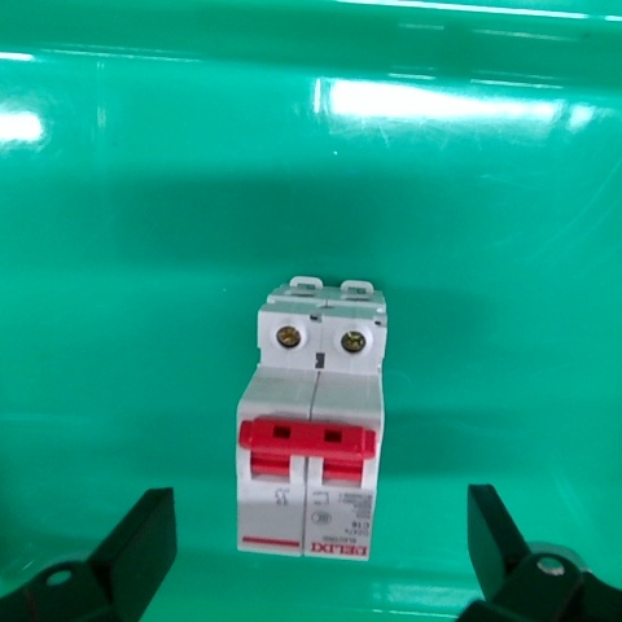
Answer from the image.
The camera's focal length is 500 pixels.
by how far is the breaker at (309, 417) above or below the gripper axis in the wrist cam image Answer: 37 millimeters up.
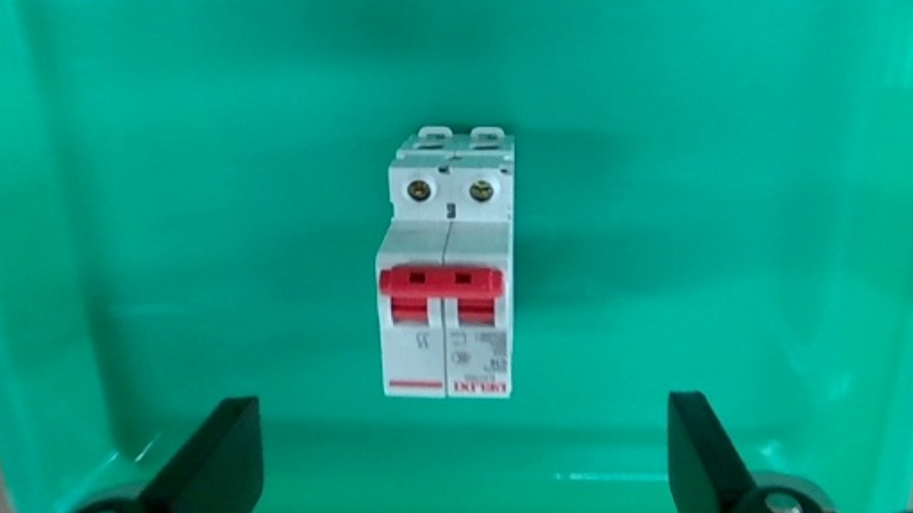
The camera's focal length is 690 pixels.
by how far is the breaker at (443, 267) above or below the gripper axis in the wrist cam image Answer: 28 millimeters up.
